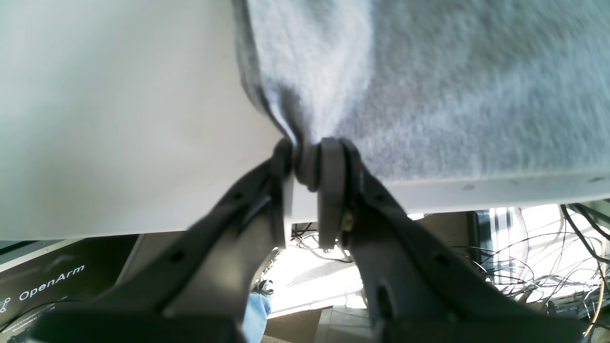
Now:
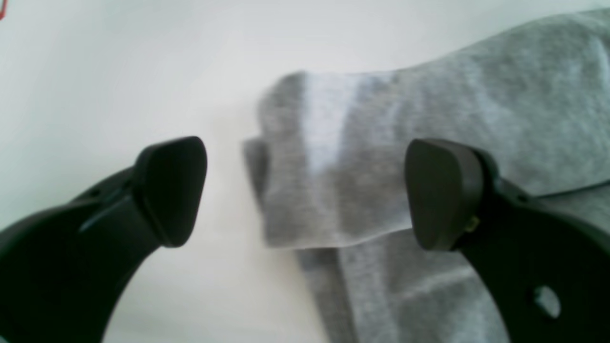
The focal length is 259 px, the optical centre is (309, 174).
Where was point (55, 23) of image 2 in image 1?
out of view
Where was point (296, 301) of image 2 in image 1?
[219, 67]
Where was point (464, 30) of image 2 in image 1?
out of view
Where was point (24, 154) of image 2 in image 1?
out of view
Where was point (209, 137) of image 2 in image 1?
out of view
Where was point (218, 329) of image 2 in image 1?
[157, 94]
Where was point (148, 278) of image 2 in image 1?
[103, 47]
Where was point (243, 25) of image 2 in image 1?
out of view
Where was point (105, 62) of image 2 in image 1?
out of view
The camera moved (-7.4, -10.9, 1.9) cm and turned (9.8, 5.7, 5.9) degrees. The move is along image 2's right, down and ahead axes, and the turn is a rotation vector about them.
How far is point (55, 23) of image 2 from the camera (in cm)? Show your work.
Match in image 1: out of view, so can't triangulate
Depth by eye ≈ 16.1 cm
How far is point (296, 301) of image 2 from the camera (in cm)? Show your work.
Match in image 1: (219, 67)
Lens distortion: small
Without the rotation = (219, 67) rotated by (-9.8, -5.7, -5.9) degrees = (186, 123)
Disparity in y = 123 - 301 = -178 px
Pixels from centre = 123 - 174 = -51 px
Depth = (focal length · move down - pixels from centre · move ahead) / disparity = (259 · (-10.9) - (-51) · 1.9) / (-178) = (-2823.1 - (-96.9)) / (-178) = -2726.2 / (-178) = 15.3 cm
